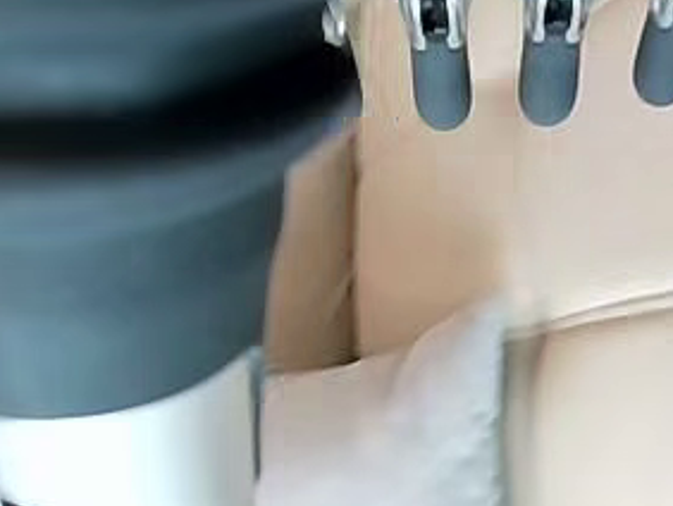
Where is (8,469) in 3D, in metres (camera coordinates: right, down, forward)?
(-0.028, 0.019, 0.067)

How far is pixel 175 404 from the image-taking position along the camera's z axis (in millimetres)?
66

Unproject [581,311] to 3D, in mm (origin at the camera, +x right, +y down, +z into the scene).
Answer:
(150, 36, 448)

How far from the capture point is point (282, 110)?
0.06 m

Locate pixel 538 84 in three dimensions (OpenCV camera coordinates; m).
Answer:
(0.049, -0.040, 0.177)

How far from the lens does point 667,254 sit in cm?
39.8

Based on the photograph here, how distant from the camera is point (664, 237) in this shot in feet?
1.31

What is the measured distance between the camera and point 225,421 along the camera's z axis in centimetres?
7.1

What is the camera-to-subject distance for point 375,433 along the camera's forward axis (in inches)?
18.52

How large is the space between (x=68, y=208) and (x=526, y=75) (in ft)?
0.47

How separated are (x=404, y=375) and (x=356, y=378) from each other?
0.103 feet

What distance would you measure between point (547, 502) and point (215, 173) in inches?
17.78

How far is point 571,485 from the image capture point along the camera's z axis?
438 millimetres

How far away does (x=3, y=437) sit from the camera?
0.07m

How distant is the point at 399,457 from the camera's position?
1.536 ft

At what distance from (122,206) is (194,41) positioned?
0.49 inches

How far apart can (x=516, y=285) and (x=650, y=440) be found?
0.14m
